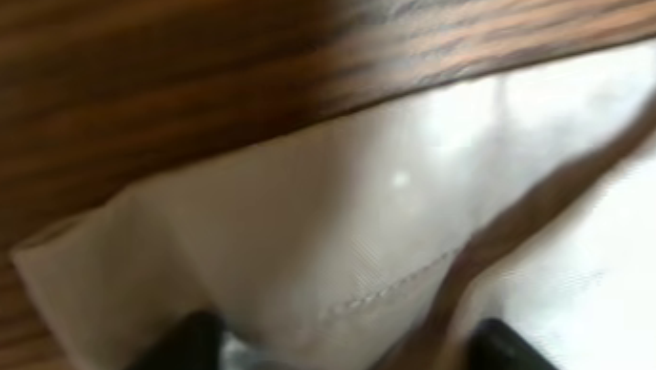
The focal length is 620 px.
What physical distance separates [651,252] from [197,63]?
7.6 centimetres

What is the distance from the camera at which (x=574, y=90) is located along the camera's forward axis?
93 mm

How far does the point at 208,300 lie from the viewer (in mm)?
96

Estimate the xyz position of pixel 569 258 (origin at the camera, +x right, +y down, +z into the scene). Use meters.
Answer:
(0.037, 0.011, 0.096)

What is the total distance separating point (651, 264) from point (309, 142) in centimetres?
5.7

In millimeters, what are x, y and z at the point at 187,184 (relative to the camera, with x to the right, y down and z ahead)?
(-21, 0, 95)

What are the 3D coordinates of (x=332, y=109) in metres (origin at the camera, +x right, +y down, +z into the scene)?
(0.001, -0.012, 0.096)

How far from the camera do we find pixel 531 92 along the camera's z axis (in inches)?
3.66

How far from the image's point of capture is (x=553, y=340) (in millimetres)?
102

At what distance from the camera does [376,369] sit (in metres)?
0.100

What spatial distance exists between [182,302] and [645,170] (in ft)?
0.241

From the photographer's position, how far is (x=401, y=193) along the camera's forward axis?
93 millimetres

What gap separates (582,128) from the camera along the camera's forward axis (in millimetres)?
93

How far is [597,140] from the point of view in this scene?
0.093 m

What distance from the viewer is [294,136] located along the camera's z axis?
0.094 metres

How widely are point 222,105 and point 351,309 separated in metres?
0.037
